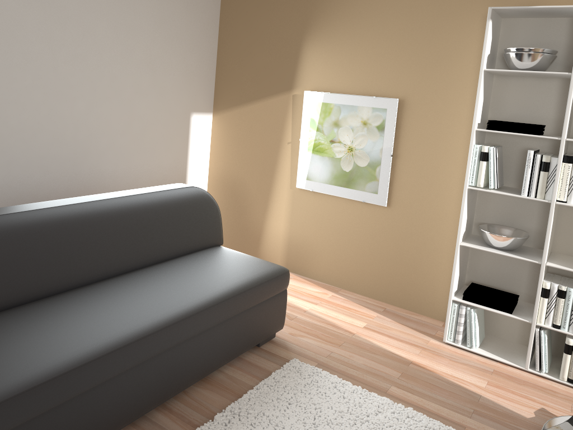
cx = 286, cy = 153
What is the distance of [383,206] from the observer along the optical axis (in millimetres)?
3761

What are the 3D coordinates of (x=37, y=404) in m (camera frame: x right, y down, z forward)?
(-0.86, 0.86, 1.70)

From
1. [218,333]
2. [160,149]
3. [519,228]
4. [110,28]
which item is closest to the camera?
[218,333]

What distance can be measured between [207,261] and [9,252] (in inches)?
43.2

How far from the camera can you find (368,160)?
12.4ft

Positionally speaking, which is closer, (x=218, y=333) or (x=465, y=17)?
(x=218, y=333)

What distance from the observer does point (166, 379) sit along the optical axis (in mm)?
2267

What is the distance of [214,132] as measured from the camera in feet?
15.3

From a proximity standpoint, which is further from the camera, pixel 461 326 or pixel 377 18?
pixel 377 18

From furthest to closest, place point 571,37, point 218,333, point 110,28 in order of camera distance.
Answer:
point 110,28 > point 571,37 > point 218,333

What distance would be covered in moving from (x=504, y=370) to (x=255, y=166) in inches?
97.0

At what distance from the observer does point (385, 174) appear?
3707 millimetres

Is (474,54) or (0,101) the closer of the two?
(0,101)

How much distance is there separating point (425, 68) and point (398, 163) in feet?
2.36

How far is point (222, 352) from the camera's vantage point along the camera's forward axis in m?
2.60

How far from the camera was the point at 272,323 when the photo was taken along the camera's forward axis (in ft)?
9.79

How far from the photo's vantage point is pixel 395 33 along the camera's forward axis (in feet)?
11.9

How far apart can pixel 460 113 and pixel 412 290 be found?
53.1 inches

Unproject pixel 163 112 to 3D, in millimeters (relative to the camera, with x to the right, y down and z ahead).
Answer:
(-1041, -352, 4154)

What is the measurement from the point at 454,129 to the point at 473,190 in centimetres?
46

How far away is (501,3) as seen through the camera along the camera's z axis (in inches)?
127

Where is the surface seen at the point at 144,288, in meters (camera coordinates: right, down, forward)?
(-0.72, 0.68, 2.51)

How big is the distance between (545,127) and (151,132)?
2.92 m
